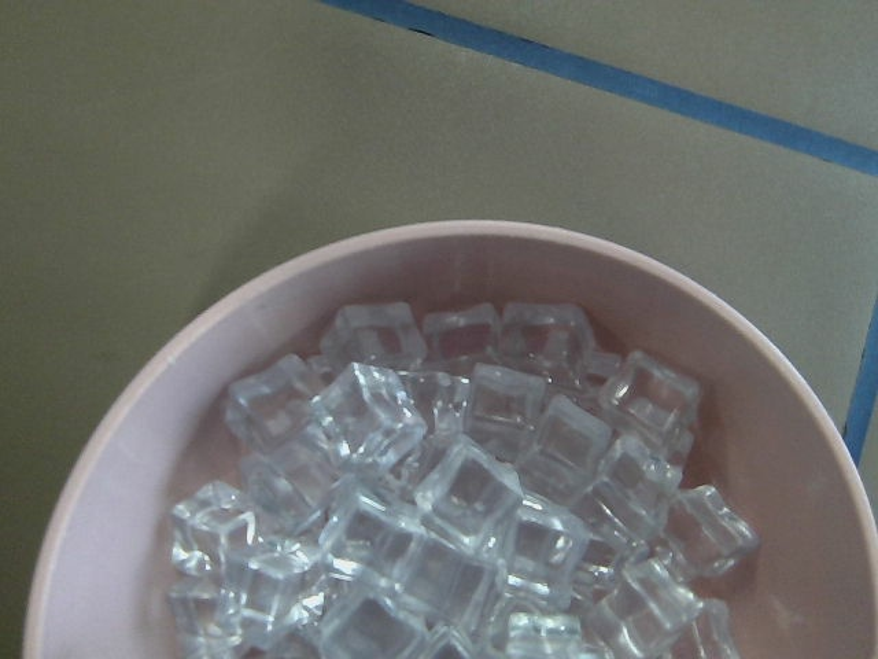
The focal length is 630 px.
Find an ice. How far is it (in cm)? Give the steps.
Position in the image: (504, 404)
Edge pixels: (490, 452), (512, 370)
Size in the image = sqrt((512 - 490)**2 + (452 - 370)**2) = 85 px
Physical size ~ 2.6 cm
Distance from the camera = focal length * physical size / size in the image = 630 * 2.6 / 85 = 19.3 cm
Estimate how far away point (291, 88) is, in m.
0.240
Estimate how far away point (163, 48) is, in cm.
23.7
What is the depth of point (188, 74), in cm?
23.7
